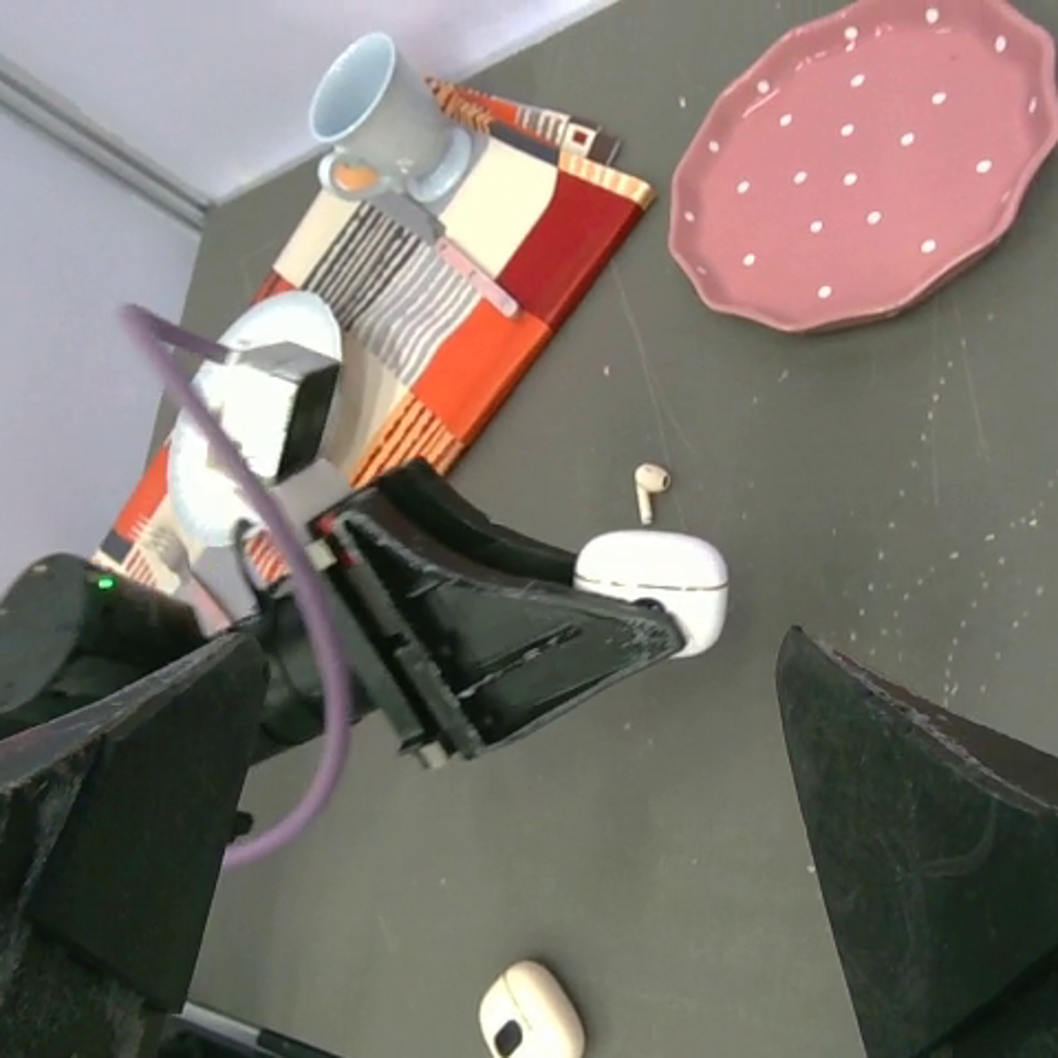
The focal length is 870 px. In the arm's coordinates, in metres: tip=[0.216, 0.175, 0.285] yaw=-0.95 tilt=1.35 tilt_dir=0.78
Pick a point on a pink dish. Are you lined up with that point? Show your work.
Pink dish: pixel (873, 153)
Going straight down, the gripper lands at: (919, 809)
Error right in the picture ≈ 0.041 m, after correcting for the viewing angle (in raw pixels, the point is left of the landing spot)
Error up in the picture ≈ 0.320 m
Picture right, in the arm's axes = (cos(yaw), sin(yaw)) = (cos(-0.95), sin(-0.95)) = (0.582, -0.813)
Picture up, in the arm's axes = (-sin(yaw), cos(yaw)) = (0.813, 0.582)
Move = error right · picture right + error up · picture up = 0.041 · (0.582, -0.813) + 0.320 · (0.813, 0.582) = (0.284, 0.153) m
Target = tip + move = (0.216, 0.175) + (0.284, 0.153) = (0.500, 0.328) m
Length of the move = √(0.284² + 0.153²) = 0.323 m
Lined up (within 0.02 m)? 0.323 ≥ 0.02, so no
